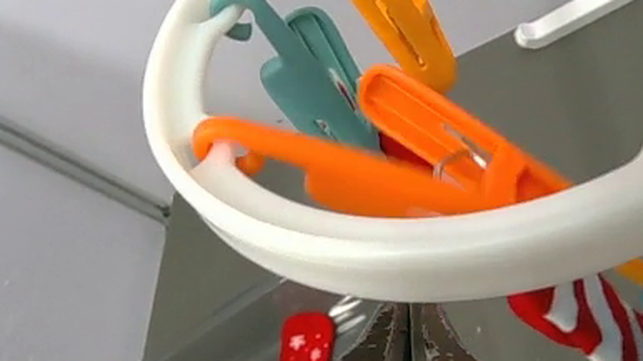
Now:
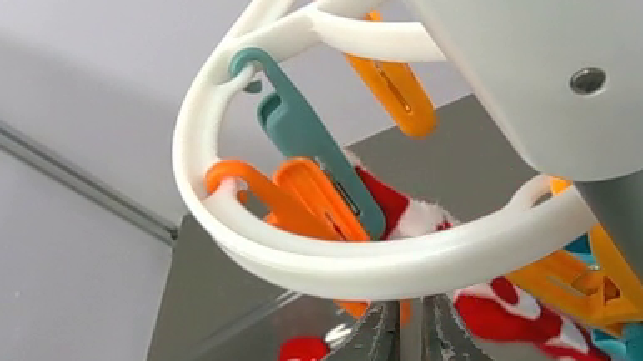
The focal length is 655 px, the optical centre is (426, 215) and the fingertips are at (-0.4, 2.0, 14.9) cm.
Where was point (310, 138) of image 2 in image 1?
[314, 96]
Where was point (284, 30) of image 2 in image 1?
out of view
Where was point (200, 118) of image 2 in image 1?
[177, 67]
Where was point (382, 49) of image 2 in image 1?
out of view
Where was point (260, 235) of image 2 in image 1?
[271, 212]
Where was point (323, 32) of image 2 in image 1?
out of view
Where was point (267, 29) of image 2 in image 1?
out of view
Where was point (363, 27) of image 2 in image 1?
out of view
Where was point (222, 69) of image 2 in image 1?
[201, 5]
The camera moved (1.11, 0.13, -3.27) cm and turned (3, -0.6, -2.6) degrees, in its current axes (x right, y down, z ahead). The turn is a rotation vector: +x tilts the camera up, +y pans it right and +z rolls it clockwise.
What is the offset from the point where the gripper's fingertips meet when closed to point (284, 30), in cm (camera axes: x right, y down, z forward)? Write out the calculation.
Same point in image 1: out of view, so can't triangulate
Estimated depth ≈ 17.5 cm
Right of the camera = (x - centre x) * depth / focal length = (284 - 426) * 17.5 / 655 = -3.8 cm
Down from the camera = (y - centre y) * depth / focal length = (30 - 215) * 17.5 / 655 = -4.9 cm
Offset = (right, down, depth) - fingertips = (-3.8, -4.9, 17.5) - (-0.4, 2.0, 14.9) = (-3.4, -6.9, 2.6) cm
Would closing now pinch that exact spot? no
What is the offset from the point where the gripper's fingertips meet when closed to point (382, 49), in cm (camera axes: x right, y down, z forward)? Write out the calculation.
Same point in image 1: out of view, so can't triangulate
Estimated depth ≈ 16.0 cm
Right of the camera = (x - centre x) * depth / focal length = (382 - 426) * 16.0 / 655 = -1.1 cm
Down from the camera = (y - centre y) * depth / focal length = (49 - 215) * 16.0 / 655 = -4.1 cm
Offset = (right, down, depth) - fingertips = (-1.1, -4.1, 16.0) - (-0.4, 2.0, 14.9) = (-0.7, -6.1, 1.1) cm
Would closing now pinch that exact spot? no
